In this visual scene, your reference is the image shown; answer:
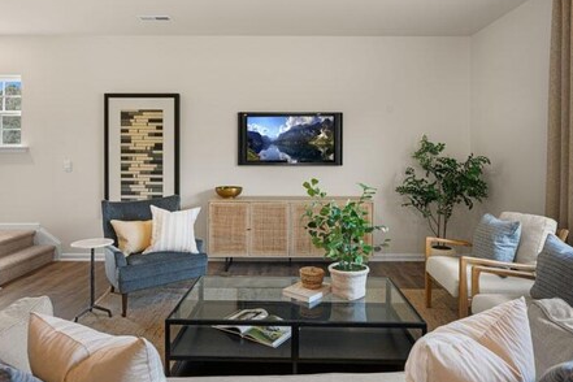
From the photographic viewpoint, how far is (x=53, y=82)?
4.73 meters

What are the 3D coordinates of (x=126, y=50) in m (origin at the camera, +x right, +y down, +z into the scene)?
(-1.94, -1.71, 4.70)

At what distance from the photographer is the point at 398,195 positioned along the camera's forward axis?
4909 mm

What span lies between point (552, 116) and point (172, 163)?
385cm

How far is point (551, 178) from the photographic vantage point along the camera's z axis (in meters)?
3.19

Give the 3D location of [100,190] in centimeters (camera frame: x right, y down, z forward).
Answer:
(-226, -2, 485)

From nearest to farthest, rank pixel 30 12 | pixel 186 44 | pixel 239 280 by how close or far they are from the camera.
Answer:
1. pixel 239 280
2. pixel 30 12
3. pixel 186 44

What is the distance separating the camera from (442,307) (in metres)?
3.50

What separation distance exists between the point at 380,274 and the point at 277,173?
165 cm

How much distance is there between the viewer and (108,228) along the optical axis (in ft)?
12.1

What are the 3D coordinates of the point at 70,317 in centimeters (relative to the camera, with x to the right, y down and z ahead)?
(-171, 99, 323)

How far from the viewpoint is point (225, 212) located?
453 cm

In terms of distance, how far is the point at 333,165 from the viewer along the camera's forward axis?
16.0 feet

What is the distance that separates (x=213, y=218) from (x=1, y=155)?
2759 mm

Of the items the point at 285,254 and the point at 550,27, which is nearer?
the point at 550,27

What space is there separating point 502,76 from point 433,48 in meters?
0.96

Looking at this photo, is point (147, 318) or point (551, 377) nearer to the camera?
point (551, 377)

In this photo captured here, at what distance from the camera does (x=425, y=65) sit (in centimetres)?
478

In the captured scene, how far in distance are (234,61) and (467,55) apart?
2828 millimetres

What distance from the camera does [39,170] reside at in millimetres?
4829

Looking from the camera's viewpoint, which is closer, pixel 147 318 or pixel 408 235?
pixel 147 318

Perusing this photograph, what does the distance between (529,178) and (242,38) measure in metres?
3.42

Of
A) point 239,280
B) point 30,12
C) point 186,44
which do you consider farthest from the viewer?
point 186,44
